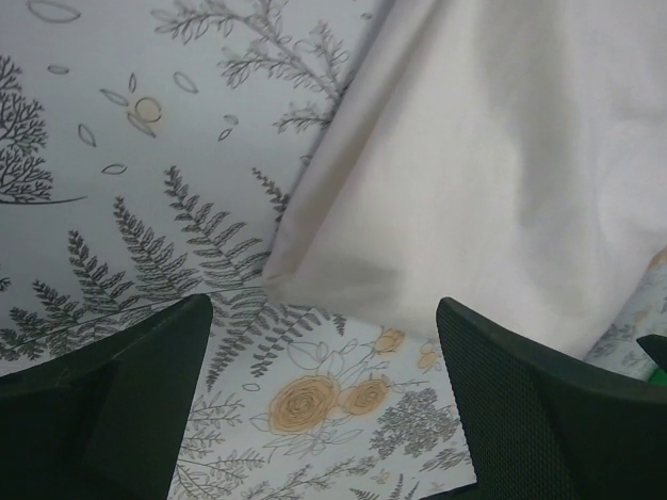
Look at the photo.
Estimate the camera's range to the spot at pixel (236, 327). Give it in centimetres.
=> About 17.7 centimetres
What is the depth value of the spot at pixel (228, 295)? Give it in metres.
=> About 0.168 metres
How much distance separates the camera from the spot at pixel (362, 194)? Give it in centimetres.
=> About 15.6 centimetres
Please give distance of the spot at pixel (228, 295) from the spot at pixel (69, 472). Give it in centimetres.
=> About 10.1 centimetres
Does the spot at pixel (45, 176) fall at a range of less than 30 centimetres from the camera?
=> Yes
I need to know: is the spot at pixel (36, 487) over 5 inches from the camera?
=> No
